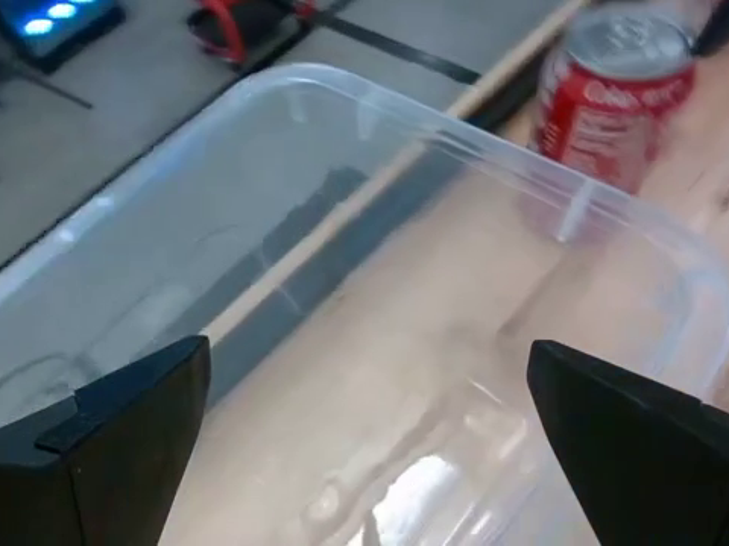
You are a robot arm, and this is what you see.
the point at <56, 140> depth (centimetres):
179
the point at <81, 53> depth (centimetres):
208
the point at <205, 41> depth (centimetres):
182
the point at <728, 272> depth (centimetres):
29
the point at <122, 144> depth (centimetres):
171
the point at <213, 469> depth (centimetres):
27
